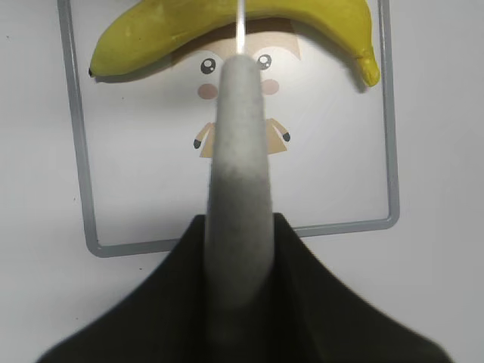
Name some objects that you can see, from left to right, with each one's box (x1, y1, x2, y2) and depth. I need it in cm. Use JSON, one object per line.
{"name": "white cutting board", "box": [71, 0, 389, 246], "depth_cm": 25.3}
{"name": "yellow banana", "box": [90, 0, 380, 86], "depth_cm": 21.4}

